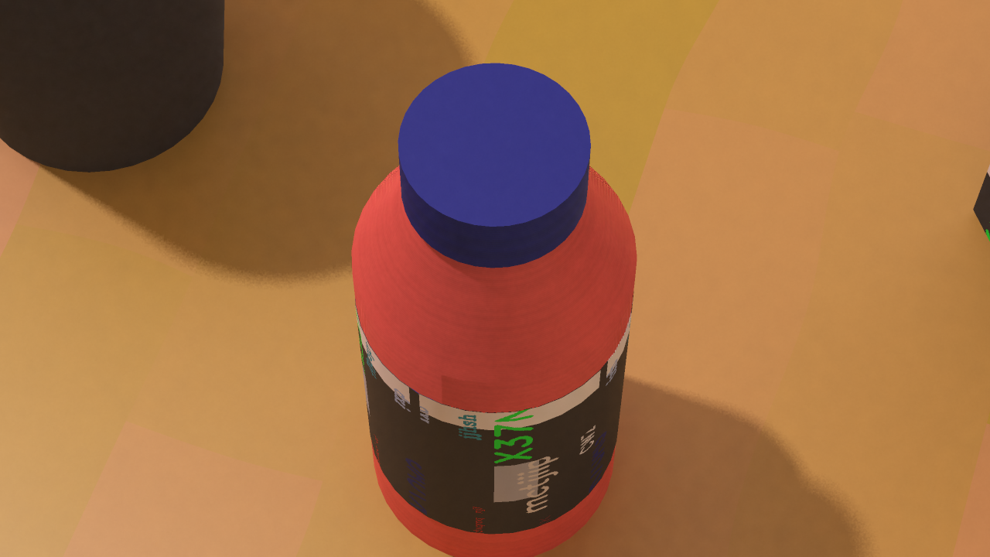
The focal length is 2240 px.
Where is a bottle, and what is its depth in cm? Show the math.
Pixel: (493, 316)
Edge pixels: (356, 309), (631, 309)
Size in pixels = 631 - 356 = 275 px
Real size ≈ 4.6 cm
Distance = focal length · real size / size in pixels = 2240 · 4.6 / 275 = 37.5 cm
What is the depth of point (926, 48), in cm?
49.7
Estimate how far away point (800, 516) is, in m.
0.443
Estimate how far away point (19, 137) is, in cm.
47.2
